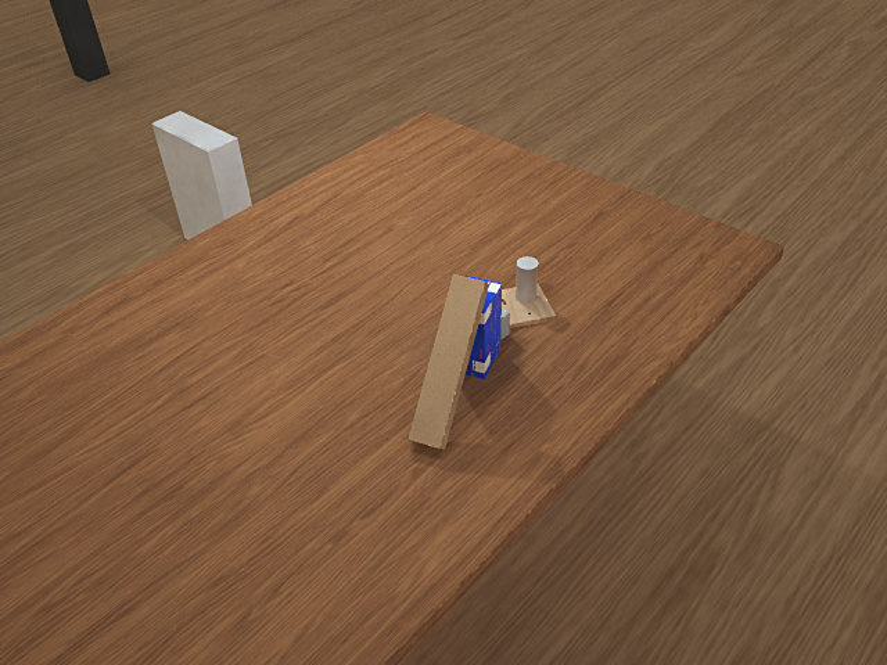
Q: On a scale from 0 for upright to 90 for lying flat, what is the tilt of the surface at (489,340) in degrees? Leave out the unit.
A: 0
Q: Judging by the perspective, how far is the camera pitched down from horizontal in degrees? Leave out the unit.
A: 41
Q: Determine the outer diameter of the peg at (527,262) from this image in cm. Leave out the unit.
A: 3.4
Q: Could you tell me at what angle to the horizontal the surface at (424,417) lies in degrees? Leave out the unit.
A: 41
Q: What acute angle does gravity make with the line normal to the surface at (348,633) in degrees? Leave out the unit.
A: 0
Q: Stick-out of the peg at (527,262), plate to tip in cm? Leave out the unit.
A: 6.9
